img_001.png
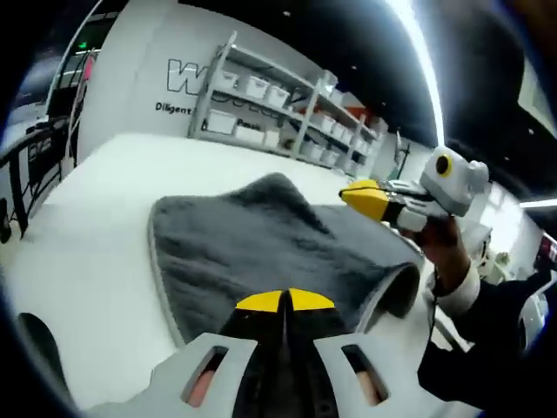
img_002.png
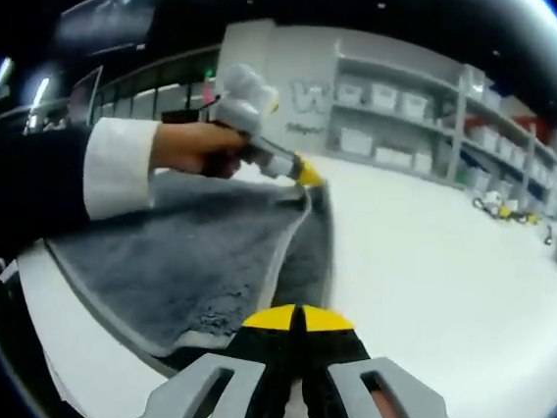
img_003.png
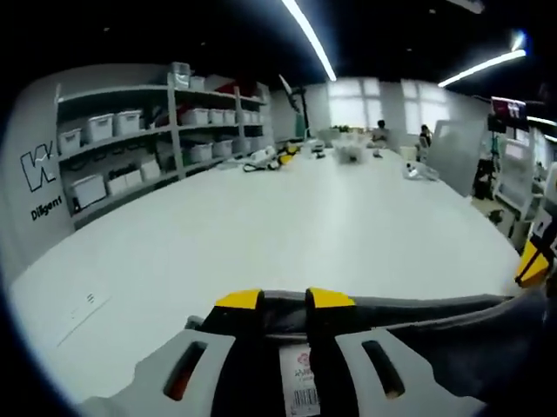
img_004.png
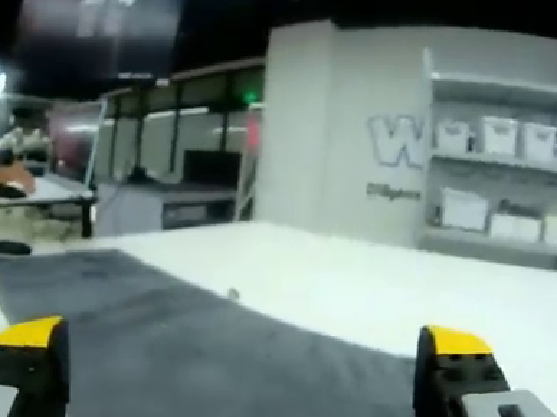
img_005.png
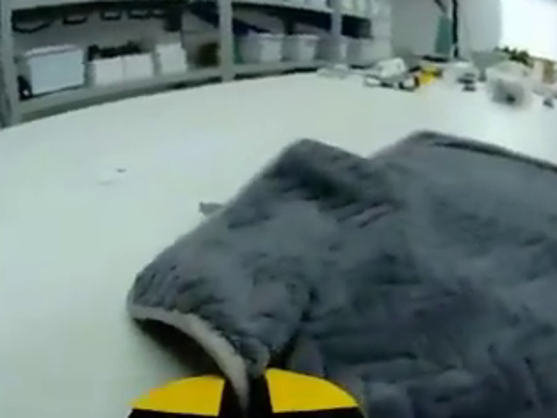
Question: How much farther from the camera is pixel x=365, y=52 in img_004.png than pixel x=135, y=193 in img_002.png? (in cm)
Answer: 247

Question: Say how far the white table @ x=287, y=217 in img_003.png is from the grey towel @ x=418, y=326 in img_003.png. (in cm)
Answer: 26

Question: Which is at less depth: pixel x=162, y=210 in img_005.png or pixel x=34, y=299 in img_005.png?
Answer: pixel x=34, y=299 in img_005.png

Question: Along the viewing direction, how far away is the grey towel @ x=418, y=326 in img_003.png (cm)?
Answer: 9

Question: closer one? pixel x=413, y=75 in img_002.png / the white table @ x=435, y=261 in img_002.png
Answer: white table @ x=435, y=261 in img_002.png

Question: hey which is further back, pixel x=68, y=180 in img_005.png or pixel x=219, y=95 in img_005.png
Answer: pixel x=219, y=95 in img_005.png

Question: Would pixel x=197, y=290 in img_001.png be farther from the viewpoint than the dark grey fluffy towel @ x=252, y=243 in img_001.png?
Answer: no

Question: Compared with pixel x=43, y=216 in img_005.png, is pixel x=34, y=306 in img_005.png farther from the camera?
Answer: no

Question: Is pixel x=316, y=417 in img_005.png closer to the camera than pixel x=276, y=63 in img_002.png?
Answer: yes

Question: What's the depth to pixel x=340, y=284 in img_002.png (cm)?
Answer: 17

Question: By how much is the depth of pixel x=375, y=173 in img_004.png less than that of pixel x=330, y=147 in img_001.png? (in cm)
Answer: 129

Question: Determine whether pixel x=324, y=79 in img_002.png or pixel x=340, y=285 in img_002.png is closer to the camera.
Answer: pixel x=340, y=285 in img_002.png

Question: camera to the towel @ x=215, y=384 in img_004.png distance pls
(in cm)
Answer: 28

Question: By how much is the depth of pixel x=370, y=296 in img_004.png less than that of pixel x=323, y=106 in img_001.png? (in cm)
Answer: 253

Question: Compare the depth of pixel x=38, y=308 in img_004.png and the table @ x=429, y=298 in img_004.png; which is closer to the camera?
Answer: pixel x=38, y=308 in img_004.png

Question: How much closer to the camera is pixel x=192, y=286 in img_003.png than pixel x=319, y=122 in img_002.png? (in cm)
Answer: 237

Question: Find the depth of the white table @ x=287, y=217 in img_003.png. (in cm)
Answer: 32

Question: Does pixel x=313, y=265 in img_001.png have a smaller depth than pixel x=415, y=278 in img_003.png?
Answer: no

